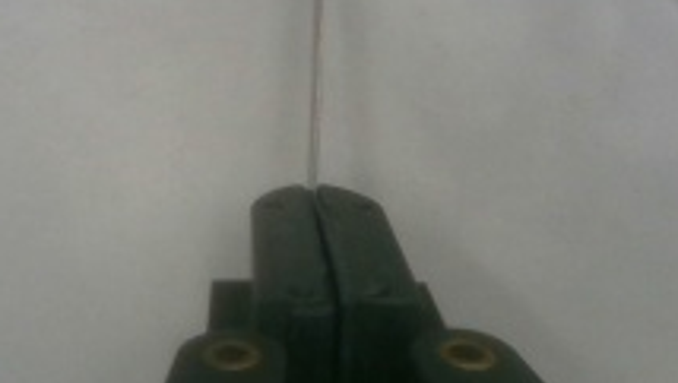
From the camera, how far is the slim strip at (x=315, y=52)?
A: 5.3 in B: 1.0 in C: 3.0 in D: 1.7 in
A: 5.3 in
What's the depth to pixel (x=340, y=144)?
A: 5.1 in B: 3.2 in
A: 5.1 in
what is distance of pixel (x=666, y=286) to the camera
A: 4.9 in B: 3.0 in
A: 4.9 in
